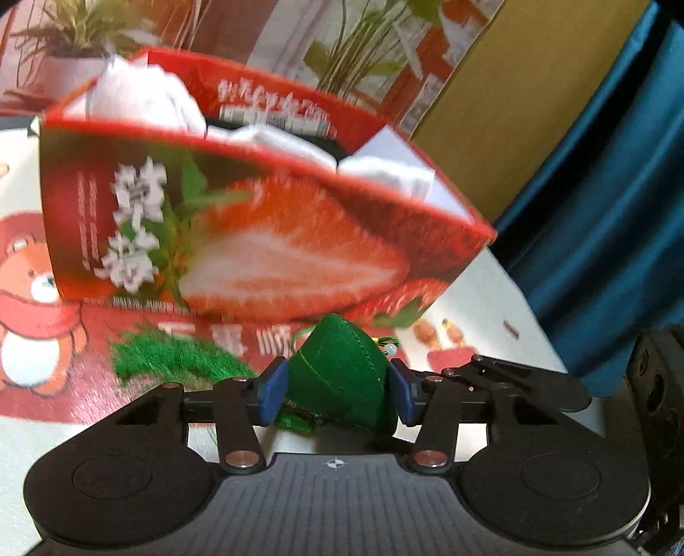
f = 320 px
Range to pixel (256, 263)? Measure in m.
0.171 m

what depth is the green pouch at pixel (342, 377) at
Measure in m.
0.140 m

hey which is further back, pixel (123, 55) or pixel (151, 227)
pixel (123, 55)

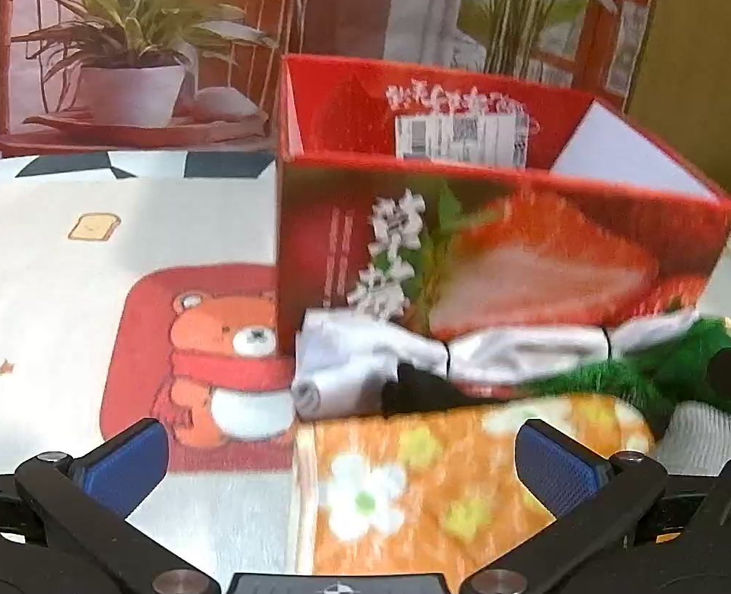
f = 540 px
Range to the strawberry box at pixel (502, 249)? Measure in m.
0.298 m

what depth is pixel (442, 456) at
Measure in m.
0.211 m

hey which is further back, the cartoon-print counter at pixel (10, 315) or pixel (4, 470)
the cartoon-print counter at pixel (10, 315)

